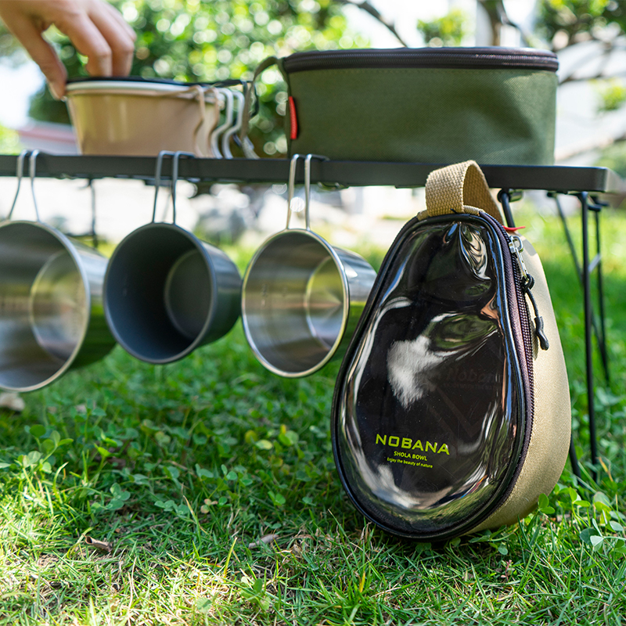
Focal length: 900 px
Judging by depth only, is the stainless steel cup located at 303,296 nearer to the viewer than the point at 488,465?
no
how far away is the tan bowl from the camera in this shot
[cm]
73.1 centimeters
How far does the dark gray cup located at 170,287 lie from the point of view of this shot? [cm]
82.0 centimeters
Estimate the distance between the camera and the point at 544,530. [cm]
63.2 centimeters
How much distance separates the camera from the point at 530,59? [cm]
64.6 centimeters
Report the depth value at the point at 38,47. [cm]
75.0 centimeters
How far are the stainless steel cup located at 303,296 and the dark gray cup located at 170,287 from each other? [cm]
12.7 centimeters
